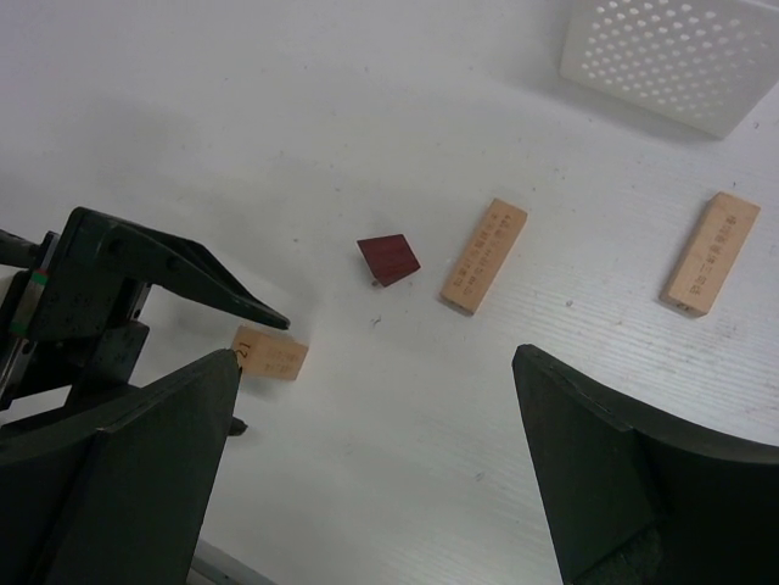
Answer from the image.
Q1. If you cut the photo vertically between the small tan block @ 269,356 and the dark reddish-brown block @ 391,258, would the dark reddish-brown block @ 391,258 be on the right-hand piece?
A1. yes

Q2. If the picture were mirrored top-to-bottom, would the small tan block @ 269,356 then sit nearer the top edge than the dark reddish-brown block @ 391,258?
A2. yes

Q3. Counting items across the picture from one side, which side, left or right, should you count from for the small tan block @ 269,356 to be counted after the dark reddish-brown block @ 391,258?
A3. right

